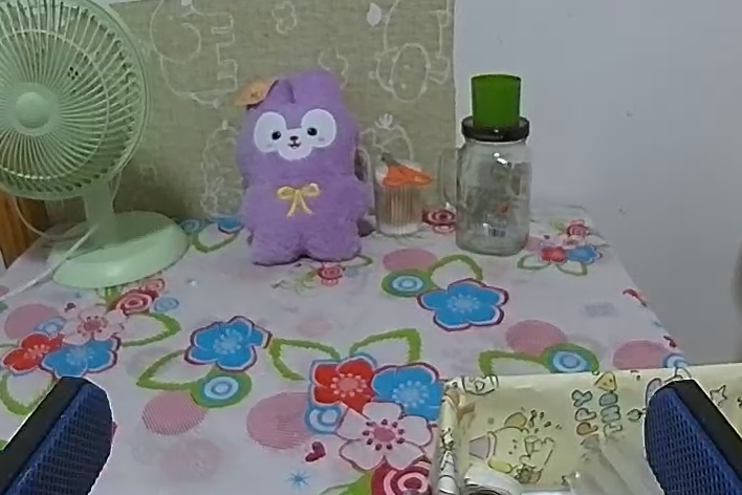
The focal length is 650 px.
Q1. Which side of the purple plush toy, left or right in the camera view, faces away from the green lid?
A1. left

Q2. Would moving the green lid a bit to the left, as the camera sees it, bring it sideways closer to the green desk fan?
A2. yes

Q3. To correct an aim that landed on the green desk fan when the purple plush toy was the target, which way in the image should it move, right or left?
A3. right

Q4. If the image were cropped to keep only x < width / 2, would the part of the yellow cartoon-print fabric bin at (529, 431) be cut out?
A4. yes

